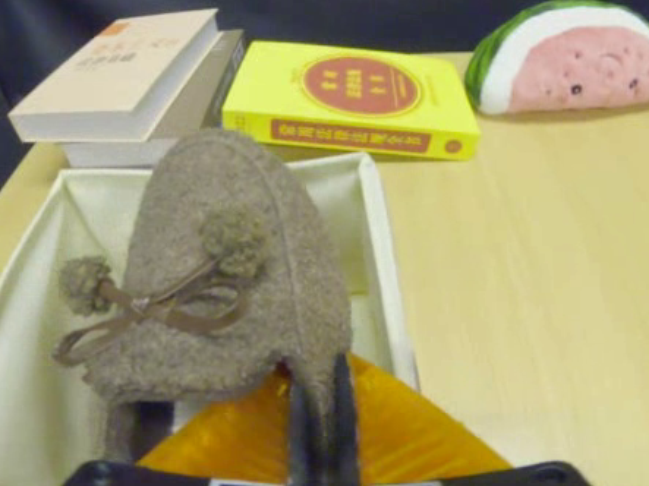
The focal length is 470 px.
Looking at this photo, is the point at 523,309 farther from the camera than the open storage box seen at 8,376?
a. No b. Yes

b

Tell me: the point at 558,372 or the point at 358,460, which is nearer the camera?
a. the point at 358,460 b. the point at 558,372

a

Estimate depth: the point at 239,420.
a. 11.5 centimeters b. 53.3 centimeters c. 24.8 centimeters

a

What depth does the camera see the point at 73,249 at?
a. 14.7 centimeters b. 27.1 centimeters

b

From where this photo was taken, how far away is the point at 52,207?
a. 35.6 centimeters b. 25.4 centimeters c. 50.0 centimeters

b

